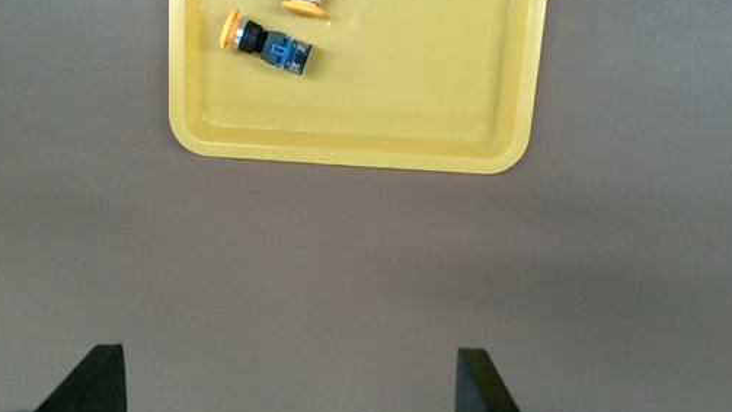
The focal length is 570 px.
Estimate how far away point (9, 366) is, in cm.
61.0
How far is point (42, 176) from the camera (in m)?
0.568
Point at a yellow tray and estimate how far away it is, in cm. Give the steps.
Position in the image: (419, 80)
Endpoints: (170, 3), (544, 23)
Size in pixels = √((544 − 170)² + (23 − 3)²) = 375 px
True size ≈ 33.5 cm
Depth = focal length × true size ÷ size in pixels = 570 × 33.5 ÷ 375 = 50.9 cm
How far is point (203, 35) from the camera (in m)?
0.535
